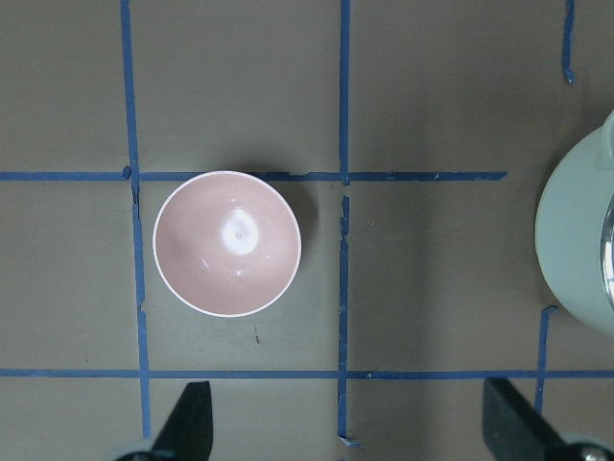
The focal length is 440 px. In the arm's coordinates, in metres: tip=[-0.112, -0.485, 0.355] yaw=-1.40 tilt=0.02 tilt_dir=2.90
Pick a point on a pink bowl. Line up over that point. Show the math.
Pink bowl: at (226, 234)
Going straight down, the gripper lands at: (323, 242)
Offset right in the image: about -0.111 m
Offset up in the image: about 0.010 m
Image right, in the arm's axes = (cos(yaw), sin(yaw)) = (cos(-1.40), sin(-1.40)) = (0.170, -0.985)
Image up, in the arm's axes = (-sin(yaw), cos(yaw)) = (0.985, 0.170)
Move = offset right * image right + offset up * image up = -0.111 * (0.170, -0.985) + 0.010 * (0.985, 0.170) = (-0.009, 0.111) m
Goal = tip + move = (-0.112, -0.485) + (-0.009, 0.111) = (-0.121, -0.374) m
Length of the move = sqrt((-0.009)^2 + 0.111^2) = 0.111 m
Lined up to begin with (within 0.02 m)? 0.111 >= 0.02, so no
